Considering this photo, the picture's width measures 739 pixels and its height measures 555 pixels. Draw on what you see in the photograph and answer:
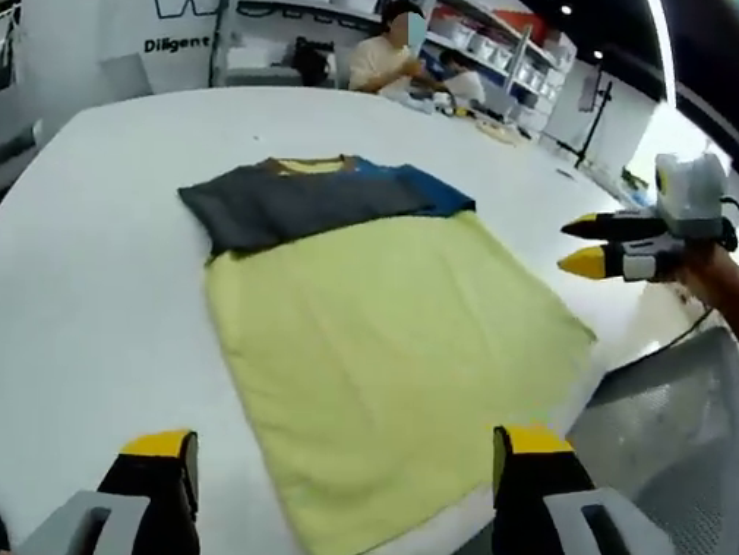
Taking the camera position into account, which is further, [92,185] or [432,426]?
[92,185]

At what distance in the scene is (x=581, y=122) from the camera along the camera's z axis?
3.617 m

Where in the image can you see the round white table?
(63,309)

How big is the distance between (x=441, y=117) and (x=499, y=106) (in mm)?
2110

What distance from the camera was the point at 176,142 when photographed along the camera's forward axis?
1.356ft

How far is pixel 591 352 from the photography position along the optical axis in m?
0.287

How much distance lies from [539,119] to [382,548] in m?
5.167

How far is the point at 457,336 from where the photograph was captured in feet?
0.824

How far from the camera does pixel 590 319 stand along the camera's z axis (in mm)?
333

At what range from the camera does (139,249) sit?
0.228 meters

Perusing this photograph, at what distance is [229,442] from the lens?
0.144 m

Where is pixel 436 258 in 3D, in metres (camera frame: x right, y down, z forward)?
(0.071, -0.020, 0.325)

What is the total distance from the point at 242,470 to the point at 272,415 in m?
0.040

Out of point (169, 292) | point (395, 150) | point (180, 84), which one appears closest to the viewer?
point (169, 292)

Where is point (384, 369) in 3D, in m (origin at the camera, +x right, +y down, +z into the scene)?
(0.011, 0.064, 0.210)

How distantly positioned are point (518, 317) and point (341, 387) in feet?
0.663

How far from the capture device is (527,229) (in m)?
0.473

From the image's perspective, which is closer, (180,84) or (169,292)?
(169,292)
